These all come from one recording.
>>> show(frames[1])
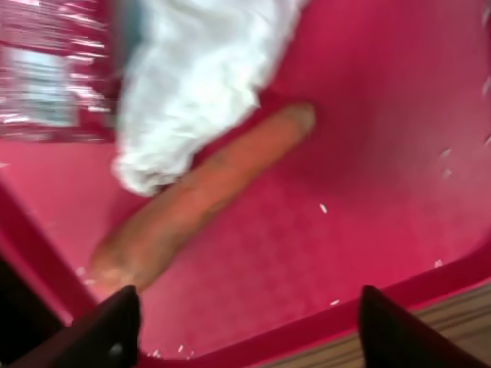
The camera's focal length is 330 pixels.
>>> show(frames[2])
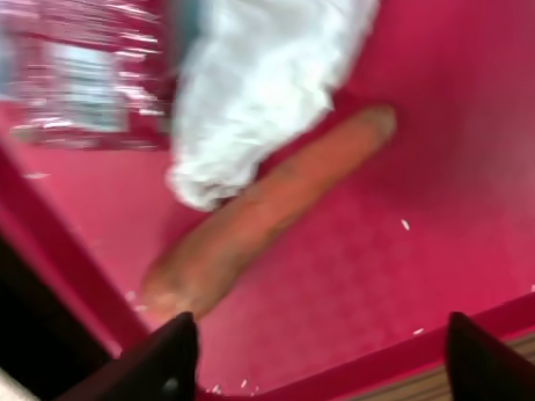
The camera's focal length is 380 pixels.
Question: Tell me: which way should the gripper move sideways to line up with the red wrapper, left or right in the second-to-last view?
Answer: left

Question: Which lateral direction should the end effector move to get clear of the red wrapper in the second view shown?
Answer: right

